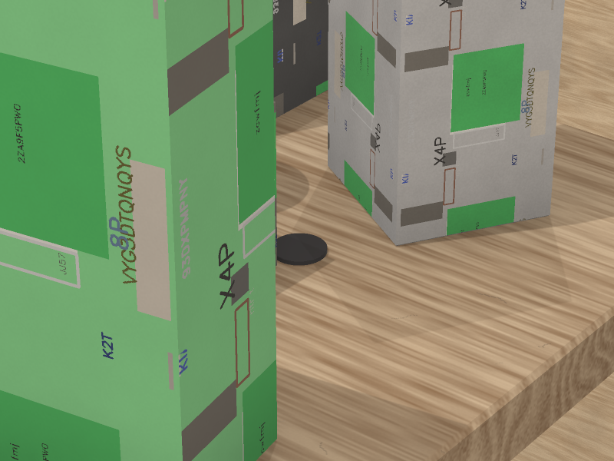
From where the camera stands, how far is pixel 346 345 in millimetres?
677

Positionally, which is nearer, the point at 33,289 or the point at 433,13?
the point at 33,289

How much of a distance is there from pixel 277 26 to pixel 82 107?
0.287m

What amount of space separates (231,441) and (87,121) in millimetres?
120

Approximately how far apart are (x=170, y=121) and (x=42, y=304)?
8.4 centimetres

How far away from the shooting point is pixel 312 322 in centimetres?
69.0

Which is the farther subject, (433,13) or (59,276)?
(433,13)

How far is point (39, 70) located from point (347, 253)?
223 millimetres

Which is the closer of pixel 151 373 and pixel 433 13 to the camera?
pixel 151 373

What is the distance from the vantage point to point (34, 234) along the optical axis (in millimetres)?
562

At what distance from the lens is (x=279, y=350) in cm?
67.4

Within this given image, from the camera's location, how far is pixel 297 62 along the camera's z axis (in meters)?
0.828

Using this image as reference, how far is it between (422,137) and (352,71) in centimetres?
4.6

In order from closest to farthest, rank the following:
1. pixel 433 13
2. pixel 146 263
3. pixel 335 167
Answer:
pixel 146 263 < pixel 433 13 < pixel 335 167

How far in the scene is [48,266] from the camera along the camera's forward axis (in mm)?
564

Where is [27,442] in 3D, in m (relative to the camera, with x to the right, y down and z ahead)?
(-0.086, 0.065, 0.603)

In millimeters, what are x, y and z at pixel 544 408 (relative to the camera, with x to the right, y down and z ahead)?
(82, 61, 675)

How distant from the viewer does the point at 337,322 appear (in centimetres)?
69.0

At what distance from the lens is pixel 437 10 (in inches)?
27.30

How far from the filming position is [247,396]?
23.66 inches

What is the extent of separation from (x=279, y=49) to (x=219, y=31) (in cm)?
28.6

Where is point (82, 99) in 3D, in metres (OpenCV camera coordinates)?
(-0.061, -0.035, 0.530)

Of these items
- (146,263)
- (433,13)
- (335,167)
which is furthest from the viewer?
(335,167)
